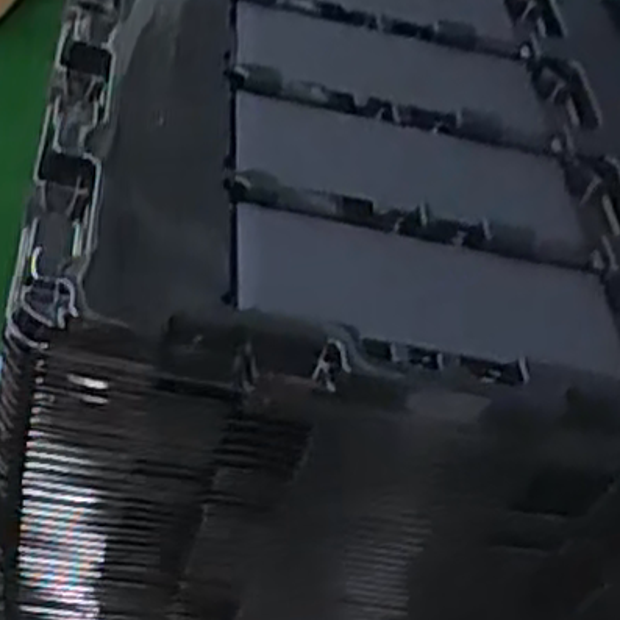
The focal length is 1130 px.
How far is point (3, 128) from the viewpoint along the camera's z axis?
0.56 meters

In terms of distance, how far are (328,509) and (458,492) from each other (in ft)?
0.11

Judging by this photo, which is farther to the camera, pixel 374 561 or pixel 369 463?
pixel 374 561

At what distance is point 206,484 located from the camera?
0.991ft

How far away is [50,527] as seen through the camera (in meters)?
0.32

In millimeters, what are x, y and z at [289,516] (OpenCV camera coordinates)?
(-5, 57, 313)

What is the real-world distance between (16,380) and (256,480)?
0.07m

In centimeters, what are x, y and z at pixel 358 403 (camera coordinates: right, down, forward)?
(1.2, 2.3, 28.4)

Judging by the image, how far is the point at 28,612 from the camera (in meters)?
0.35

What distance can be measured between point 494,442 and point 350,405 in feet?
0.13

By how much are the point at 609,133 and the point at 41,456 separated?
227 millimetres

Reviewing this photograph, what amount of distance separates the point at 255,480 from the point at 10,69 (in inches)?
15.14

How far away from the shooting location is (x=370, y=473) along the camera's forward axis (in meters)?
0.30

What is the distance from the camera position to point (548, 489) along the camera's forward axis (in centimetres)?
30.6

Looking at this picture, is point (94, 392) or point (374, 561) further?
point (374, 561)

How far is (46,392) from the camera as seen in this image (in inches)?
10.98

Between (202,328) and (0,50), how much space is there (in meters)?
0.41

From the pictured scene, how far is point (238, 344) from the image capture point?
0.925 feet

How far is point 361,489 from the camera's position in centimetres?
30.4

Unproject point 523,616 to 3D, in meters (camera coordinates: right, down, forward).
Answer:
(0.066, 0.095, 0.351)
